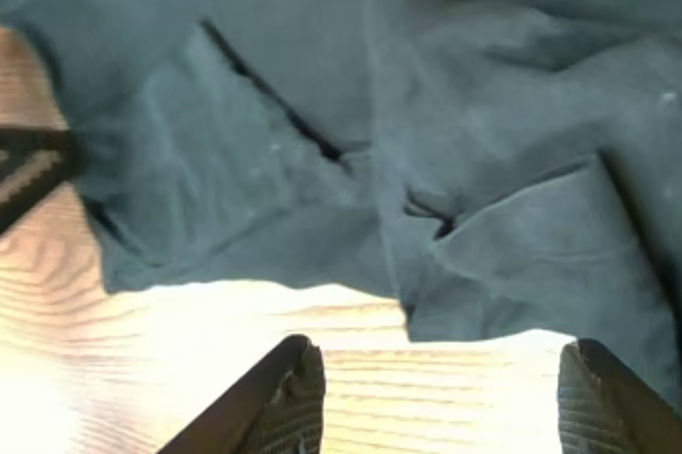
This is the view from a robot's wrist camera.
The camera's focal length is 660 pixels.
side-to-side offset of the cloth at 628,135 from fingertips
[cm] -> Right 5.1 cm.
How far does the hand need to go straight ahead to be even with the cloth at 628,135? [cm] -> About 9.1 cm.
